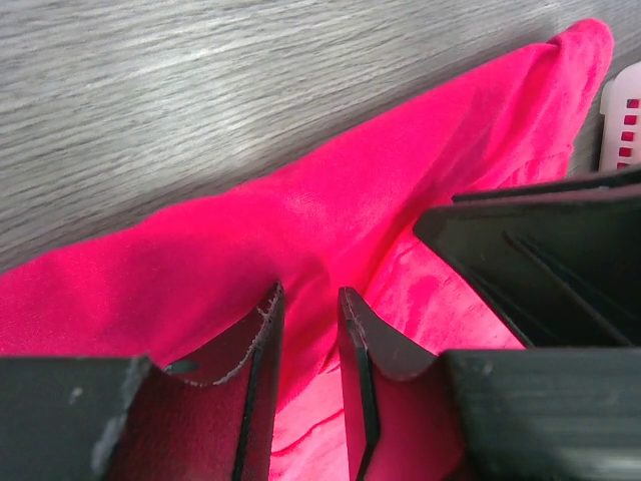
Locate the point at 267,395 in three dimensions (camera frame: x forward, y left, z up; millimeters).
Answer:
(93, 13, -36)

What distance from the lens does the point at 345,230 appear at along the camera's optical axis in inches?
5.73

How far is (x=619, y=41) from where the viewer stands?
0.258 m

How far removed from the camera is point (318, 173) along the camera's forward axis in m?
0.134

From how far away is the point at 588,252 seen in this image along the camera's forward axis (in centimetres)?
11.8

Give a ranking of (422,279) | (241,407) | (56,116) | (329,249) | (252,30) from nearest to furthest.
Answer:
(241,407)
(56,116)
(252,30)
(329,249)
(422,279)

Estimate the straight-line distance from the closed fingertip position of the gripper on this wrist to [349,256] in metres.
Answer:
0.020

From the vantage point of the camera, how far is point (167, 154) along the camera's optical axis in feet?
0.383

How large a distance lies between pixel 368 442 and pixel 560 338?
0.094m

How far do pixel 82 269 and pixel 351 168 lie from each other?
0.089m

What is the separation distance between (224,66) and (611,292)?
0.442 feet

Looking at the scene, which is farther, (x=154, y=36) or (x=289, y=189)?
(x=289, y=189)

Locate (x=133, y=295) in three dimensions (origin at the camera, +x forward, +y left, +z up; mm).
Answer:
(111, 53, -15)

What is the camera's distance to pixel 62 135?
101mm

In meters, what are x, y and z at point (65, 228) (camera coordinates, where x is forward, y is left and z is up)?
(0.107, 0.070, 0.004)

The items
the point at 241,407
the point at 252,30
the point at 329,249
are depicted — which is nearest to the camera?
the point at 241,407

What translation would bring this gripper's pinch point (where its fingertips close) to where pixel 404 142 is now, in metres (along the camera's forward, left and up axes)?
(0.001, -0.035, 0.057)

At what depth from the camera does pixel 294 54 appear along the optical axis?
0.131m

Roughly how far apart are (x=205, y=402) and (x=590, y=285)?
0.121 meters

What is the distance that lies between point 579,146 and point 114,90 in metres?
0.279

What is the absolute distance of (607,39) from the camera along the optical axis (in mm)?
196

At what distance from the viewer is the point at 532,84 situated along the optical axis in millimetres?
184

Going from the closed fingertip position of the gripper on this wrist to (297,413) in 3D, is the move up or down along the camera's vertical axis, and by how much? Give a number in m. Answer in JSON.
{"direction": "down", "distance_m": 0.053}

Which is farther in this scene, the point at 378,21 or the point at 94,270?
the point at 378,21

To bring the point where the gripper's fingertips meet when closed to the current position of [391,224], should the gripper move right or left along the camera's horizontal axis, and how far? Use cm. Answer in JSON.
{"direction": "right", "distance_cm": 3.2}

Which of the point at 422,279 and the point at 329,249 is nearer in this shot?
the point at 329,249
